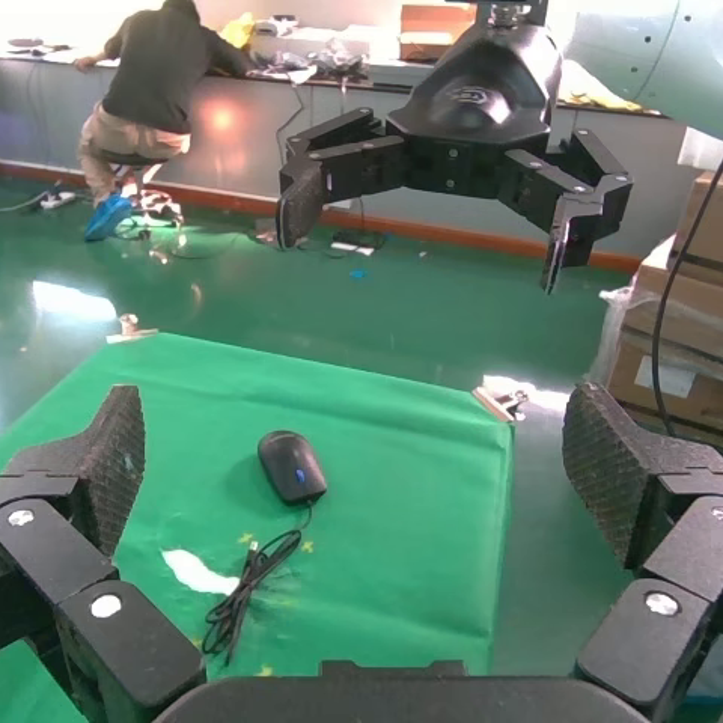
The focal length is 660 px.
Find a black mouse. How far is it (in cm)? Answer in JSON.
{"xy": [291, 464], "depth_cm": 71.7}
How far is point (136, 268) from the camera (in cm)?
309.4
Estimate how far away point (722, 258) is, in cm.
175.7
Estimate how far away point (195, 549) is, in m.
0.653
